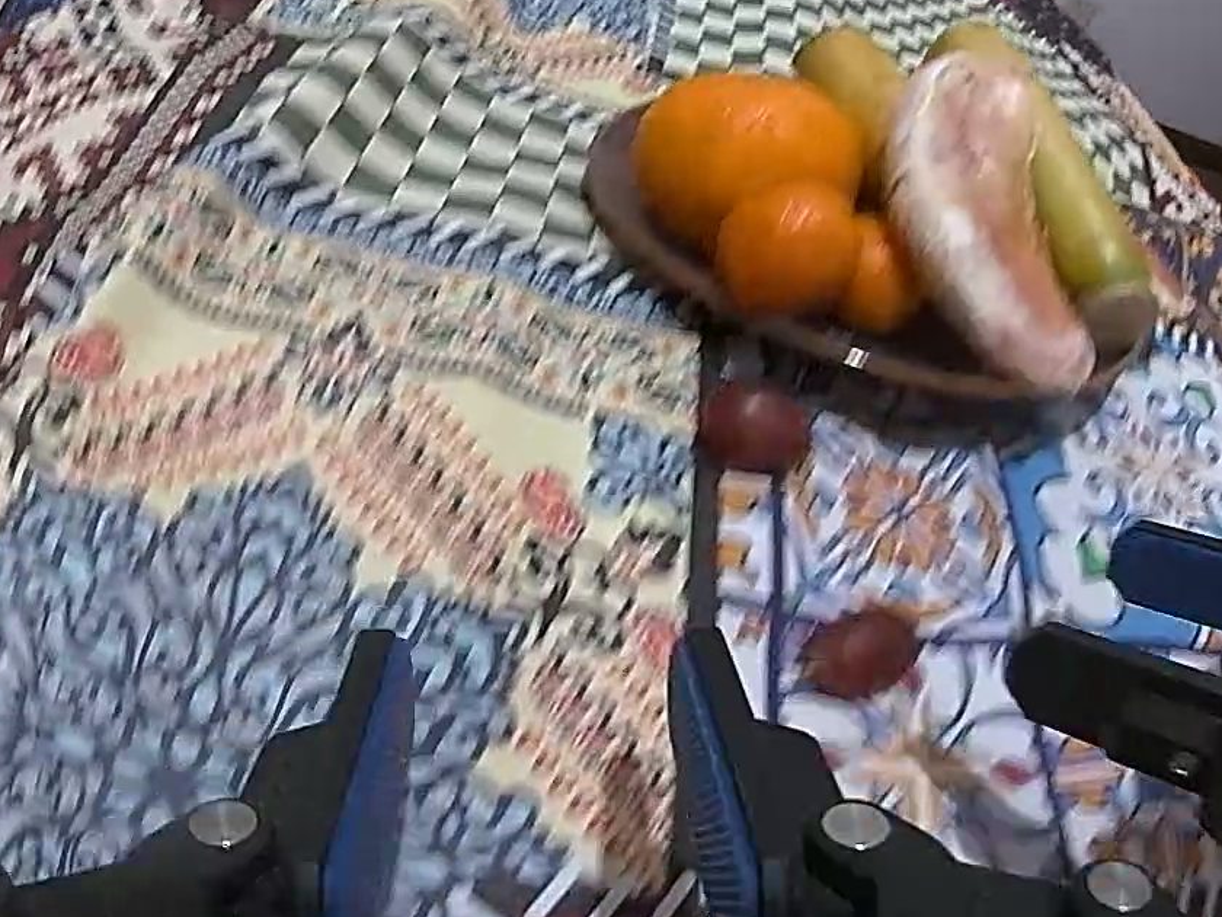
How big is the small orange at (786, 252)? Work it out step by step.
True size: about 3.2 cm
Opposite edges: (782, 182), (791, 312)
Size in pixels = sqrt((791 - 782)^2 + (312 - 182)^2) = 130 px
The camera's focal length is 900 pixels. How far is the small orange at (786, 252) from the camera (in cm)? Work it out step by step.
Depth = focal length * true size / size in pixels = 900 * 3.2 / 130 = 22.2 cm
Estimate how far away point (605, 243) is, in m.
0.255
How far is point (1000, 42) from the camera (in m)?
0.243
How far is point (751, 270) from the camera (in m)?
0.210
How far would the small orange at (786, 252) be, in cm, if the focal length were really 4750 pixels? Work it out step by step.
Depth = focal length * true size / size in pixels = 4750 * 3.2 / 130 = 116.9 cm
